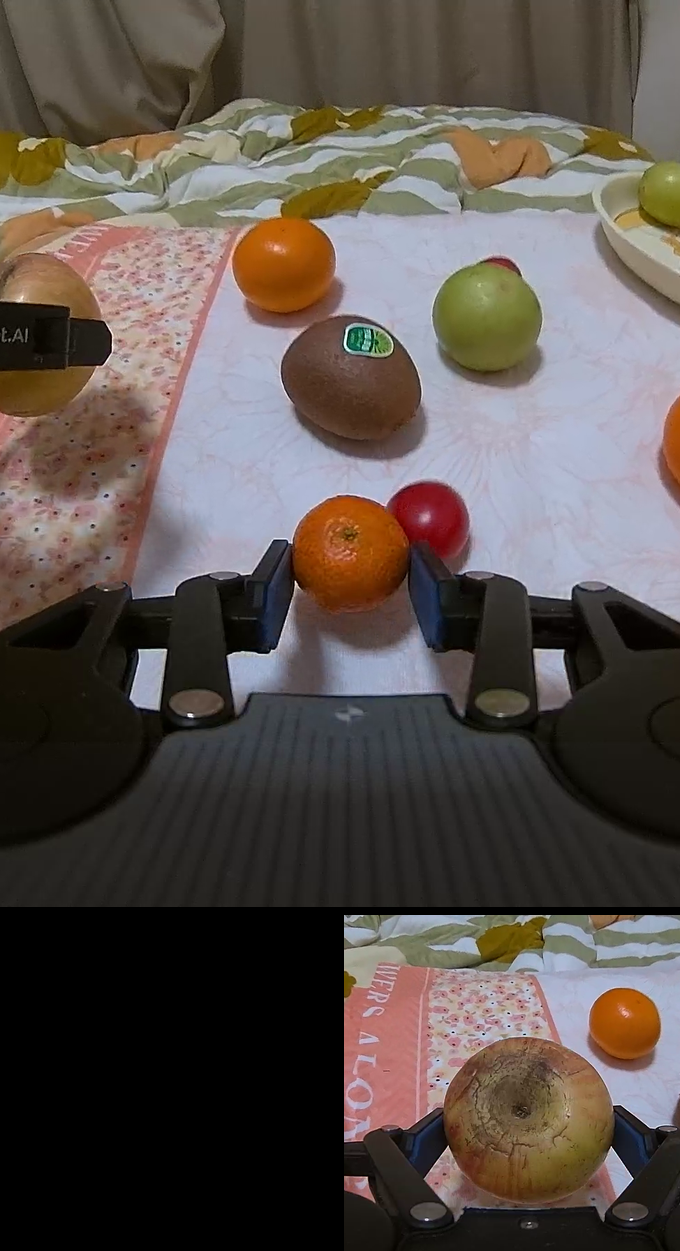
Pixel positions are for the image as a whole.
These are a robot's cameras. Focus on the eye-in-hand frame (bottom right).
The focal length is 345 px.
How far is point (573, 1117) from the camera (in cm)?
11.7
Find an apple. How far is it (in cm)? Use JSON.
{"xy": [528, 1120], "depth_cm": 11.6}
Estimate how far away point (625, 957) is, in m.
0.776
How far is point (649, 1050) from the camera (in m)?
0.260
